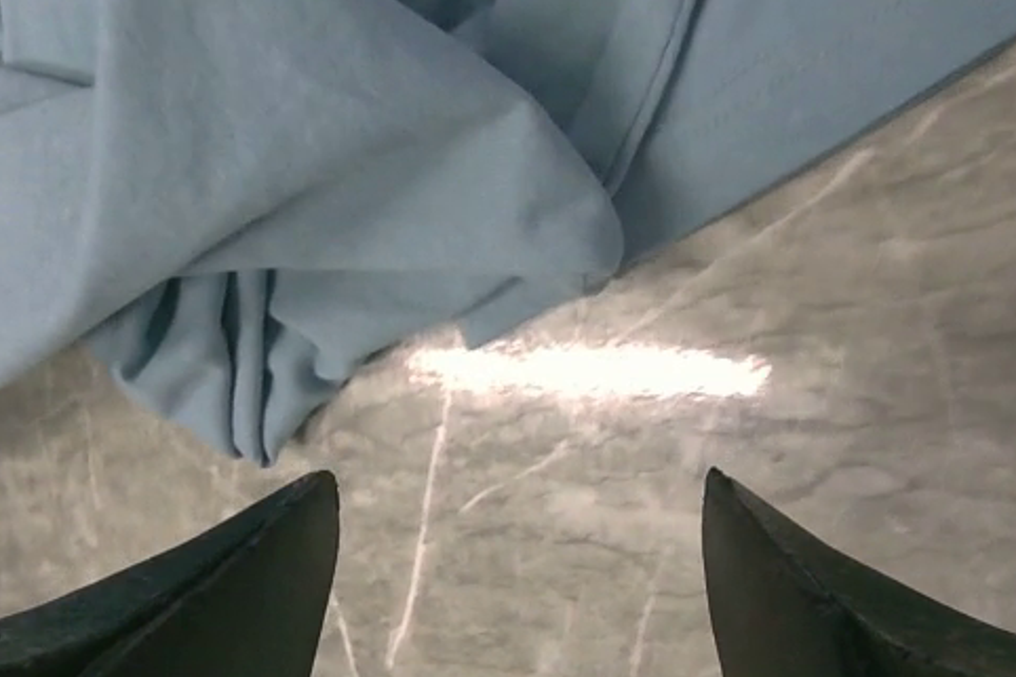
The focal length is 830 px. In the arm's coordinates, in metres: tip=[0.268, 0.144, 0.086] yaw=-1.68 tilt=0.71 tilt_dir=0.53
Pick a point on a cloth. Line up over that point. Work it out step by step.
Cloth: at (245, 136)
Spot straight below the gripper: (661, 378)
Offset right in the picture ≈ -0.063 m
Offset up in the picture ≈ 0.061 m
Picture right, in the arm's axes = (cos(yaw), sin(yaw)) = (cos(-1.68), sin(-1.68)) = (-0.109, -0.994)
Picture up, in the arm's axes = (-sin(yaw), cos(yaw)) = (0.994, -0.109)
Move = offset right × picture right + offset up × picture up = -0.063 × (-0.109, -0.994) + 0.061 × (0.994, -0.109) = (0.068, 0.056) m
Goal = tip + move = (0.268, 0.144) + (0.068, 0.056) = (0.336, 0.200) m
Distance to move = √(0.068² + 0.056²) = 0.088 m
Already lined up (within 0.02 m)? 0.088 ≥ 0.02, so no
